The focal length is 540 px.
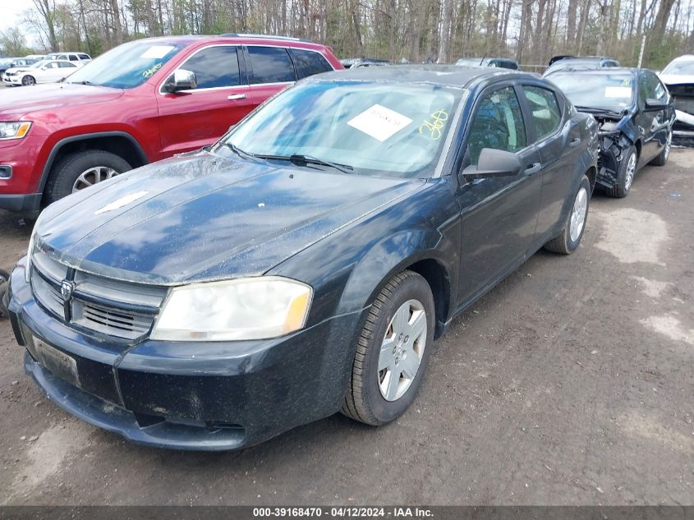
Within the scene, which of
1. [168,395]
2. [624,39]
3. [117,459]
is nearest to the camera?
[168,395]

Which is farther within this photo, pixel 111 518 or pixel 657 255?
pixel 657 255

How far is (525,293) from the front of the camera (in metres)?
4.34

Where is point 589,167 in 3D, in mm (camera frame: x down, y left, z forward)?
(-848, -2213, 4961)

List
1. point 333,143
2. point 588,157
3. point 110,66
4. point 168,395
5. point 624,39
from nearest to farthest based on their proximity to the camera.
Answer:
point 168,395 → point 333,143 → point 588,157 → point 110,66 → point 624,39

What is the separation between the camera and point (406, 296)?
2600mm

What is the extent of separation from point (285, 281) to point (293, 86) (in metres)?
2.31

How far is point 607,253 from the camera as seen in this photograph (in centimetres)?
527

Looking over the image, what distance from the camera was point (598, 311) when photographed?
404 cm

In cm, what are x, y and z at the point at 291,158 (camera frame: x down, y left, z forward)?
(-60, 33, 322)

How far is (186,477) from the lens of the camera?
7.73 feet

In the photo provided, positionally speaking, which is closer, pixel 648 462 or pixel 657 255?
pixel 648 462

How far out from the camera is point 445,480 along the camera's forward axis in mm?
2375

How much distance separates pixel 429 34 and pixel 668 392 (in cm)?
3568

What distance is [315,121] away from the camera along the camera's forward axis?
3.42 meters

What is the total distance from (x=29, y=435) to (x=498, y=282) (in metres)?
2.87

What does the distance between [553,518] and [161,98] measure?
514cm

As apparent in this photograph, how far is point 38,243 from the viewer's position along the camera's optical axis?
102 inches

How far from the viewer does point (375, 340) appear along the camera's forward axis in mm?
2434

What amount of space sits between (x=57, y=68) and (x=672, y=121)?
112ft

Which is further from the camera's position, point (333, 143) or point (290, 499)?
point (333, 143)

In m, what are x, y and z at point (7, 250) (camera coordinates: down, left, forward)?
(-0.08, 3.06, 4.91)

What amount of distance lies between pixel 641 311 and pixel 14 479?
13.3 ft
